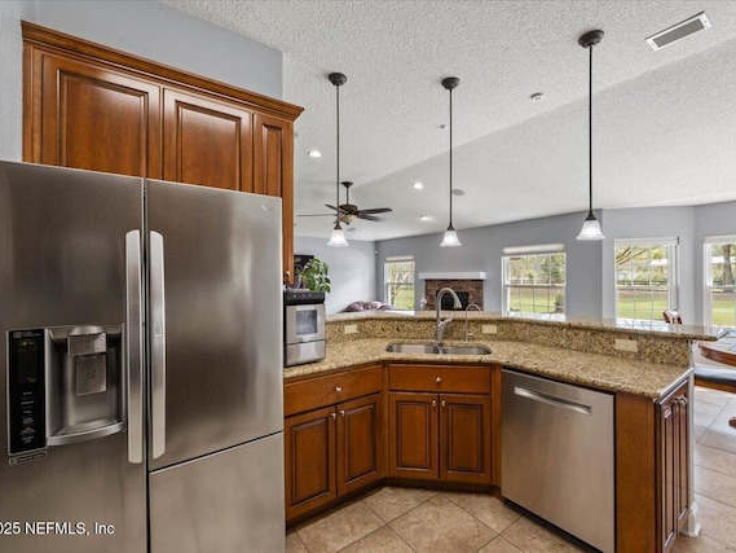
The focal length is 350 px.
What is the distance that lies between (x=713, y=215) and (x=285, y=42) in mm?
6179

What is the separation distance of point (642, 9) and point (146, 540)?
330 cm

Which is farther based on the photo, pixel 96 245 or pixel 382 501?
pixel 382 501

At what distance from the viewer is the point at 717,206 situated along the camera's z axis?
486 cm

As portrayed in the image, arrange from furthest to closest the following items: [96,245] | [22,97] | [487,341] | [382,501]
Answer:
[487,341] → [382,501] → [22,97] → [96,245]

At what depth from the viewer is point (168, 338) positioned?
1374 millimetres

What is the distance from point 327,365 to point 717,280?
236 inches

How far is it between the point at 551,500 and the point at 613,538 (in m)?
0.30

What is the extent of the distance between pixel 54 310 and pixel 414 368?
178cm

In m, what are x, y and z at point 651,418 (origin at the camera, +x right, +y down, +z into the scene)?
(1.29, 0.65, 1.55)

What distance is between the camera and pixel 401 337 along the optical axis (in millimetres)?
2917

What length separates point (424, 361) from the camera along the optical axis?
7.47ft

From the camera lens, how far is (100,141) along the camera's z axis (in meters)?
1.65

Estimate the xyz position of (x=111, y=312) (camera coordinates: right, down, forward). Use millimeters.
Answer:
(-879, 125, 1268)

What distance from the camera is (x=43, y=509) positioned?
119 centimetres

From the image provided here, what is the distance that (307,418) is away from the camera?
6.62 feet

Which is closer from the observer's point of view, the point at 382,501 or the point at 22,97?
the point at 22,97

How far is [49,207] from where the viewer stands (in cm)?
119

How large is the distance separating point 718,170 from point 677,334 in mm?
3256

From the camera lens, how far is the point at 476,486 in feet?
7.50

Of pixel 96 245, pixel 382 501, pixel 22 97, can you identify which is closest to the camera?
pixel 96 245

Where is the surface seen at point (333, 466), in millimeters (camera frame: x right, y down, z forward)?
(-202, 1126, 2111)

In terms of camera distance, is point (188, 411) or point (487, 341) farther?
point (487, 341)
